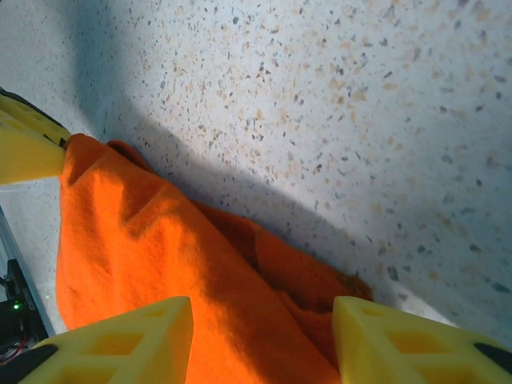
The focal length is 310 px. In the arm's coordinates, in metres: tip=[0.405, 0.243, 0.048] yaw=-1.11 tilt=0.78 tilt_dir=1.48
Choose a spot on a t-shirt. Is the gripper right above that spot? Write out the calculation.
T-shirt: at (137, 240)
Going straight down, the gripper lands at: (310, 285)
Offset right in the image ≈ -0.077 m
Offset up in the image ≈ 0.009 m
Image right, in the arm's axes = (cos(yaw), sin(yaw)) = (cos(-1.11), sin(-1.11)) = (0.445, -0.896)
Image up, in the arm's axes = (-sin(yaw), cos(yaw)) = (0.896, 0.445)
Move = offset right · image right + offset up · image up = -0.077 · (0.445, -0.896) + 0.009 · (0.896, 0.445) = (-0.026, 0.073) m
Target = tip + move = (0.405, 0.243) + (-0.026, 0.073) = (0.379, 0.316) m
Distance to move = √((-0.026)² + 0.073²) = 0.077 m
Lined up (within 0.02 m)? 0.077 ≥ 0.02, so no
